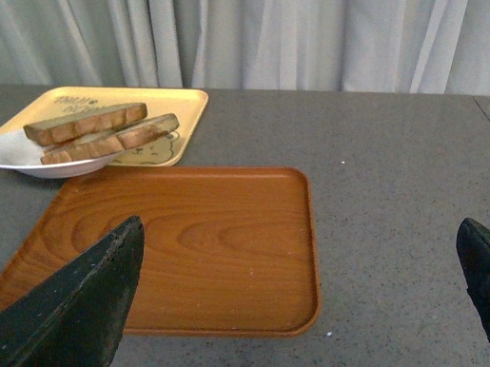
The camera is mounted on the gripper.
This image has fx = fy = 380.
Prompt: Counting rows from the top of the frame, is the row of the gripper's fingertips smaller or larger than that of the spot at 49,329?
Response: smaller

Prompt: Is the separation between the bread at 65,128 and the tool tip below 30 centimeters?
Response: no

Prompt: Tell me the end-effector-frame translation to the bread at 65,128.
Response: 24.8 centimeters left, 13.7 centimeters down, 31.4 centimeters forward

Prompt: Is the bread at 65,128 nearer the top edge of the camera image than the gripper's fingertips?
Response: yes

